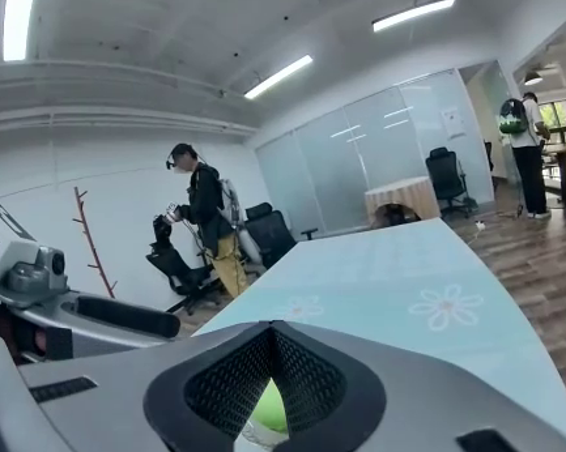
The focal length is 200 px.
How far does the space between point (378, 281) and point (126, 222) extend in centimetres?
282.3

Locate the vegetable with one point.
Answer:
[269, 410]

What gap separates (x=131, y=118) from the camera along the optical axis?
1.984 m

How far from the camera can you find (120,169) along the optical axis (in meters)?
2.185

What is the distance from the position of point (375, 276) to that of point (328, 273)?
0.179 m

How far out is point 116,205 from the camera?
2088mm

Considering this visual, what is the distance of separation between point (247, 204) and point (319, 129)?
2039 mm

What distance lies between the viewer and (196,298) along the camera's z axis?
2601 mm

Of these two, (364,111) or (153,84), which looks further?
(364,111)

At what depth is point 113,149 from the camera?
6.930 ft

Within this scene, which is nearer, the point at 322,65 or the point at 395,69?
the point at 395,69

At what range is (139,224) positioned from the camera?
229.2 centimetres

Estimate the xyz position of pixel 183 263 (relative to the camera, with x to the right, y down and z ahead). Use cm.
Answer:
(-120.4, 45.8, 222.7)

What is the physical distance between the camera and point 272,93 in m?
3.711

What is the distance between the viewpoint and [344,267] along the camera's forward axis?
70.2 cm

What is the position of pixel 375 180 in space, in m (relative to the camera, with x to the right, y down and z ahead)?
(1.683, -0.811, 3.344)

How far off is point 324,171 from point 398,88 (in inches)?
80.62

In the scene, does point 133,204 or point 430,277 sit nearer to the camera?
point 430,277
